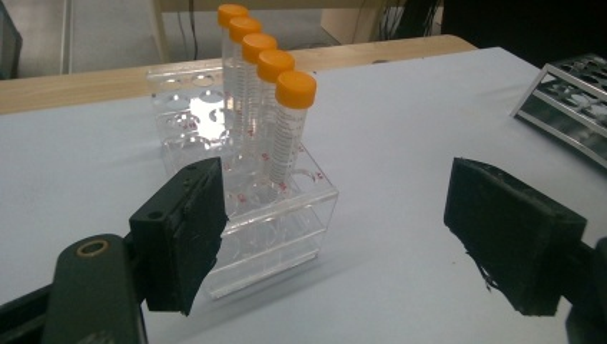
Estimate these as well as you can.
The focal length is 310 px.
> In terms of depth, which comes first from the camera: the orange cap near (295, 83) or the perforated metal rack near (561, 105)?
orange cap
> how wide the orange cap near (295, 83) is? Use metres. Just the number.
0.020
